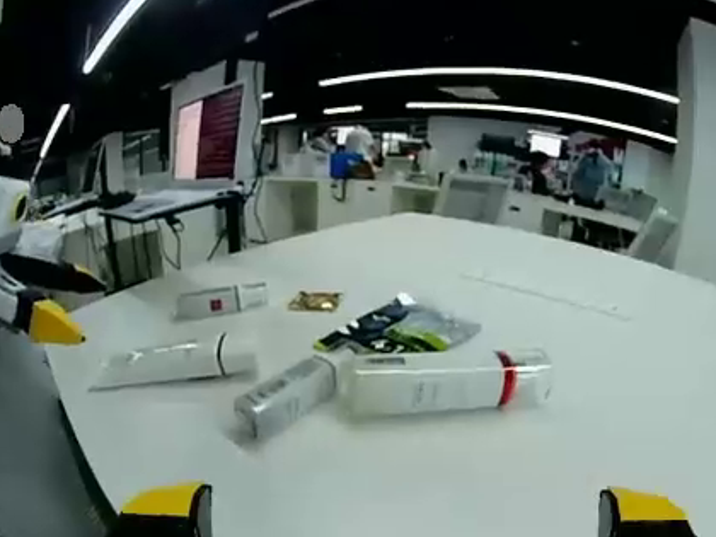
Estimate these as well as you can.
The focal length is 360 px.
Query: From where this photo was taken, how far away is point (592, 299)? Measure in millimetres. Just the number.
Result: 515
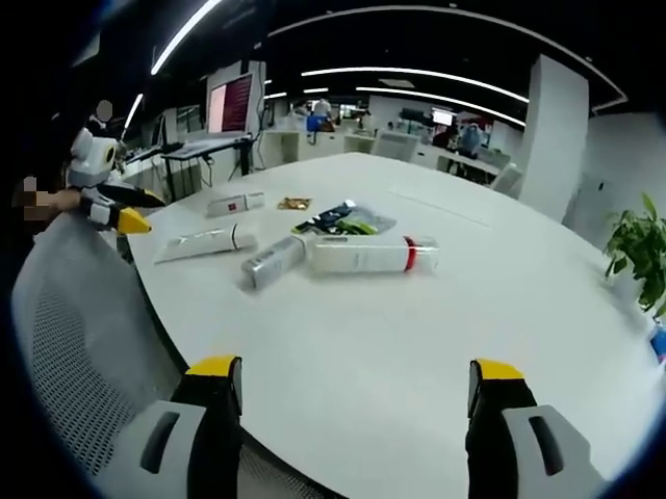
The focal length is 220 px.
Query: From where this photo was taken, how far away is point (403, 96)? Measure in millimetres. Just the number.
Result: 4536
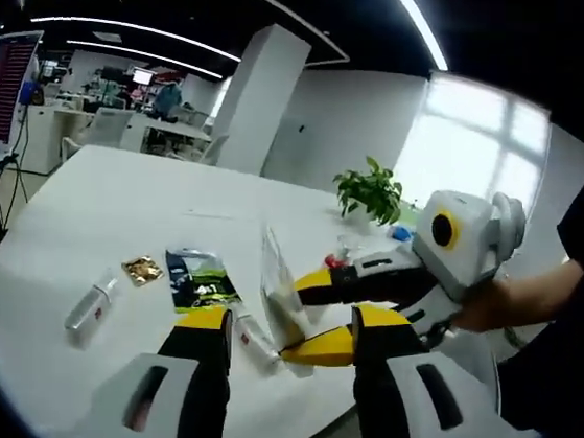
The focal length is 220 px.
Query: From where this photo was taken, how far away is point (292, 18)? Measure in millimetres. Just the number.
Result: 2129
